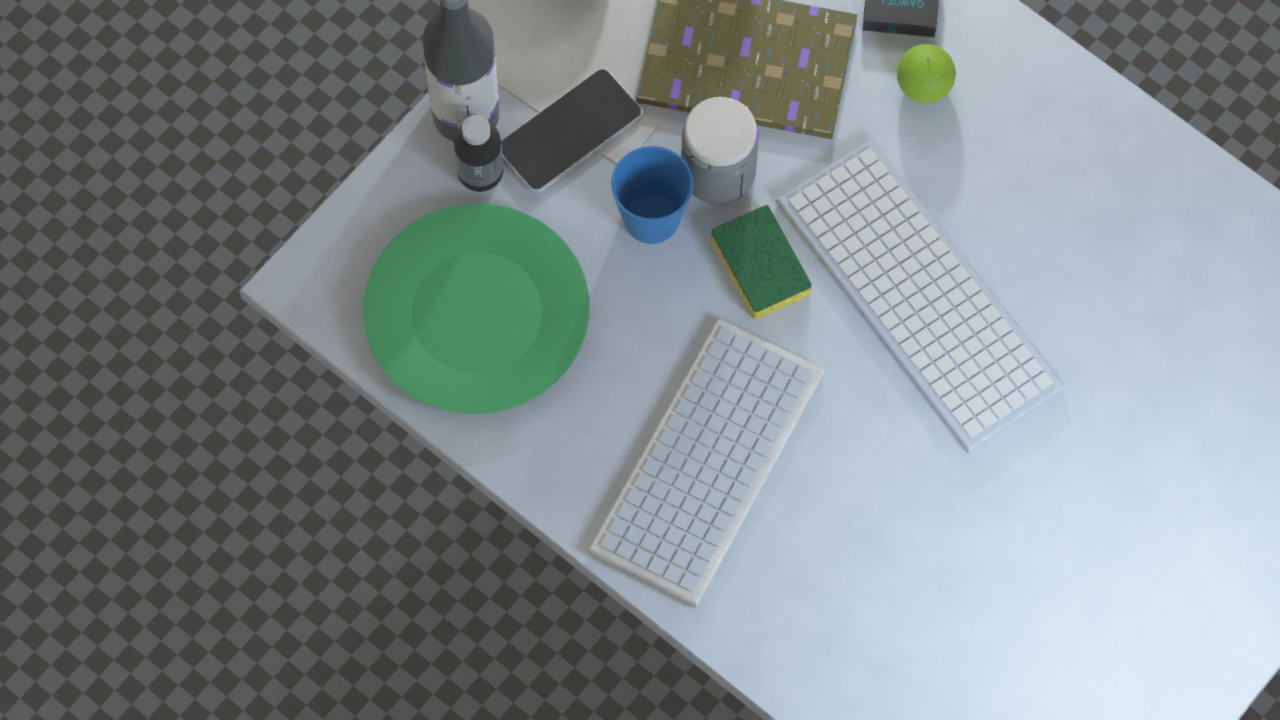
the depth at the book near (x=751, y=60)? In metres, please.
3.79 m
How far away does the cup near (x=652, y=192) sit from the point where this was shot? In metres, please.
3.74 m
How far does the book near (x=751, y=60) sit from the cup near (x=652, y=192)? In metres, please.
0.19 m
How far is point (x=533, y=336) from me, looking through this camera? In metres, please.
3.68 m
